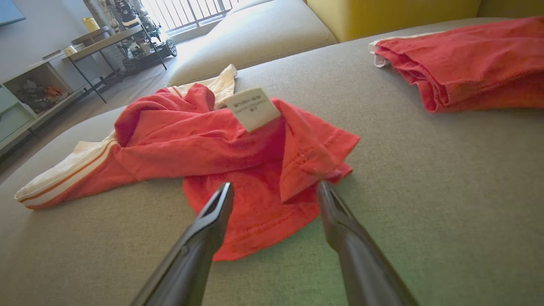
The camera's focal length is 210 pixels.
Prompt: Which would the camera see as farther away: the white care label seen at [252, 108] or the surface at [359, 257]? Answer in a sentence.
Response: Checking the white care label seen at [252, 108] against the surface at [359, 257], the farther from the camera turns out to be the white care label seen at [252, 108].

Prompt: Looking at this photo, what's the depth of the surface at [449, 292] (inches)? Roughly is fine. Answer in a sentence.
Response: Seen from the camera, the surface at [449, 292] lies at a depth of 5 inches.

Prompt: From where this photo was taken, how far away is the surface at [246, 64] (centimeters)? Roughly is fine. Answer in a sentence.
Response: From the viewpoint of this photo, the surface at [246, 64] is 62 centimeters away.

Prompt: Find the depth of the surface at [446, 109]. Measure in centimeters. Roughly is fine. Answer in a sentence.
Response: The camera sees the surface at [446, 109] at a depth of 18 centimeters.

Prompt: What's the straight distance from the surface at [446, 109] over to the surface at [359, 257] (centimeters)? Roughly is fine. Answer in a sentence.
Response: The distance from the surface at [446, 109] to the surface at [359, 257] is 18 centimeters.

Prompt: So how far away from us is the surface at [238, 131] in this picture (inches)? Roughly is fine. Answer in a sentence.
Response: The camera is separated from the surface at [238, 131] by 7 inches.

